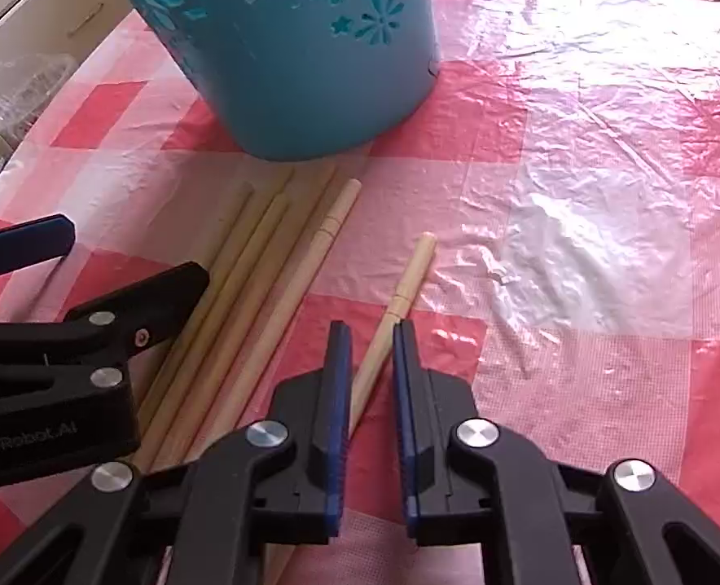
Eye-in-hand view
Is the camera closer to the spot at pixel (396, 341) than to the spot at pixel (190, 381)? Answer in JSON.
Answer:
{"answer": true}
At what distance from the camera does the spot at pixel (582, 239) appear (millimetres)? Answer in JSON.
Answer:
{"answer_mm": 135}
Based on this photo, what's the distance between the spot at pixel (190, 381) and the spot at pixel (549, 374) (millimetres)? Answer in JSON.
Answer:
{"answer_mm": 106}
